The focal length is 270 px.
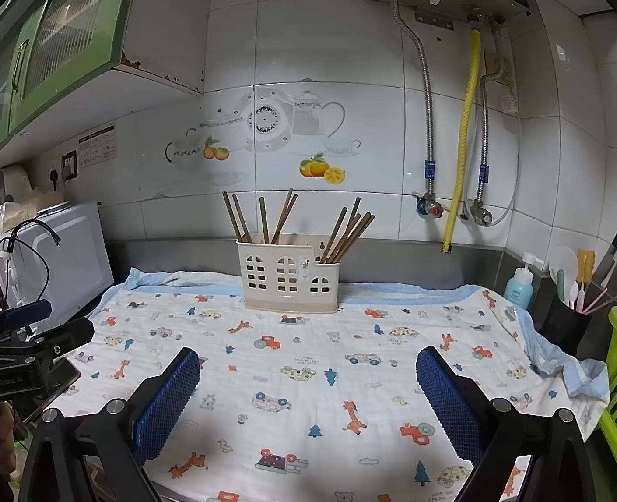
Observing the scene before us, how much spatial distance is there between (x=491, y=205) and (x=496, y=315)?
27.6 cm

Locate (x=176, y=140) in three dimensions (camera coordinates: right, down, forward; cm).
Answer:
(-31.9, -27.6, 56.1)

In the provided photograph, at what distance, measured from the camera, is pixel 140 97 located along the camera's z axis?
1.391ft

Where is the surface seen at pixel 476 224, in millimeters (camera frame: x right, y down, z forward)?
(398, -72, 549)

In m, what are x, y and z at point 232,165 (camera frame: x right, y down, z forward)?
(-0.174, -0.199, 0.581)

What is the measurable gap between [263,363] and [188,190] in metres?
0.450

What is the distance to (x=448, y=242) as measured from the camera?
58.6 cm

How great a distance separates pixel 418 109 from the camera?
51.0cm

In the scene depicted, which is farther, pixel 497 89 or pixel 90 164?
pixel 90 164

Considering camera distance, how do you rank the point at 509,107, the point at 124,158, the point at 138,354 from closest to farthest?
the point at 138,354
the point at 509,107
the point at 124,158

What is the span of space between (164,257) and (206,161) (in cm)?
27.1

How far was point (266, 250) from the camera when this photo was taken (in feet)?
1.602

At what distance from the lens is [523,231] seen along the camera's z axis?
517 mm

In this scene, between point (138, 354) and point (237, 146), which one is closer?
point (138, 354)

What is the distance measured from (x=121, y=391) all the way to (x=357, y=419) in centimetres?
35.0

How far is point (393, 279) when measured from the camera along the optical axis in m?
0.625

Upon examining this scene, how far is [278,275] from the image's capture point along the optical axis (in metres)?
0.505

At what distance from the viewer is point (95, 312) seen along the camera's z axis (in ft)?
1.595

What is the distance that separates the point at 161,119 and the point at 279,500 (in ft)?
2.502

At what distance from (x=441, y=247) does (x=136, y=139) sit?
82.1 centimetres

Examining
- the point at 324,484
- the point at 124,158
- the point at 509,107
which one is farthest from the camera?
the point at 124,158

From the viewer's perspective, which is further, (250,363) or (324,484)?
(250,363)

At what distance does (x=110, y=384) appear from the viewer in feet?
0.997
